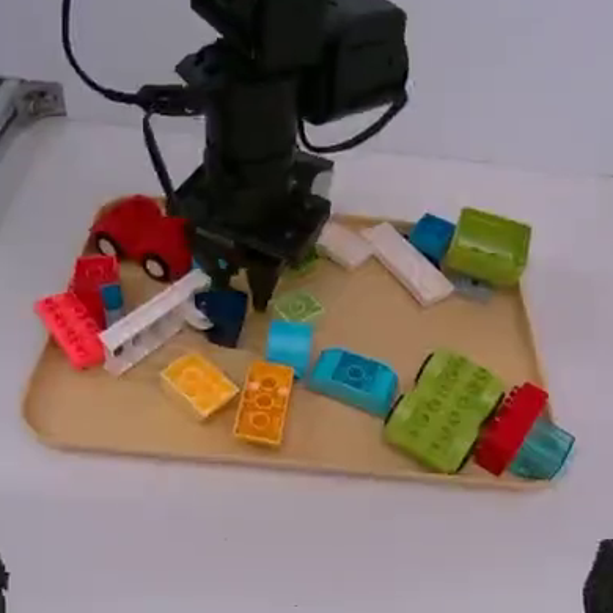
Input: Do I correct left or right to get aligned with the yellow block at [194, 379]?
Output: Left.
Input: Is the wooden tray at [90, 411] found on the right side of the jaws from the camera's view? (yes/no)
Output: No.
Input: Suppose you drive the end effector forward by 20 centimetres. Would you still come up short of the wooden tray at [90, 411]? (yes/no)
Output: Yes.
Input: How much approach distance remains between the fingertips and the yellow block at [194, 379]?
Output: ~31.0 centimetres.
